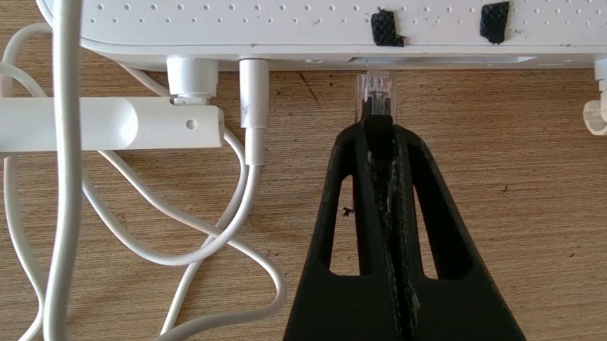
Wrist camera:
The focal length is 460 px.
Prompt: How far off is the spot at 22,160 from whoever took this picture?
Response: 14.7 cm

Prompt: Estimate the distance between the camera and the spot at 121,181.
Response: 15.0 cm

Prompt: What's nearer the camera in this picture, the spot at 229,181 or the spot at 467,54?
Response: the spot at 467,54

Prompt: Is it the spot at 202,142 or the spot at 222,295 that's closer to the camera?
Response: the spot at 202,142

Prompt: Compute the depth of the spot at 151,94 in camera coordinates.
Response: 14.8 cm

